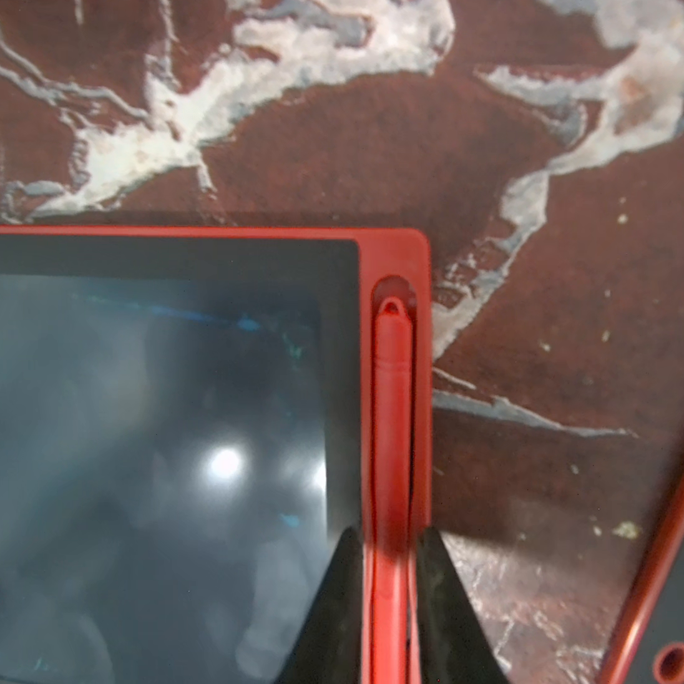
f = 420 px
Camera distance of the red stylus seen at x=392, y=432?
1) 141 mm 2) 93 mm 3) 213 mm 4) 321 mm
2)
How far forward, along the gripper's axis, is the red-framed writing tablet seen at x=58, y=427 from the tips of the jaws?
1) 14 mm 2) 85 mm 3) 46 mm 4) 25 mm
4)
Before approaching the red stylus seen at x=392, y=432, how far must I move horizontally and vertically to be lined up?
1) 1 mm right and 23 mm up 2) 1 mm right and 23 mm down
1)
How do I reposition the tool tip sideways and up or down so it's aimed at the red-framed writing tablet seen at x=58, y=427?
1) 90 mm right and 10 mm up 2) 90 mm left and 10 mm up
2)
